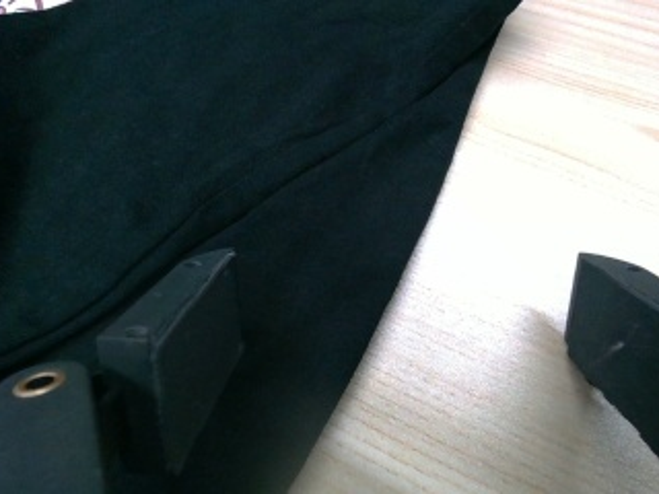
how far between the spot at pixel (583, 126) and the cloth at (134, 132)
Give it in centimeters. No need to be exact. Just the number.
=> 14
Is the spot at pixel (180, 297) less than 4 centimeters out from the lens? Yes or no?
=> no
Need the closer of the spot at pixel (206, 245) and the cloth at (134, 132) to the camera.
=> spot at pixel (206, 245)
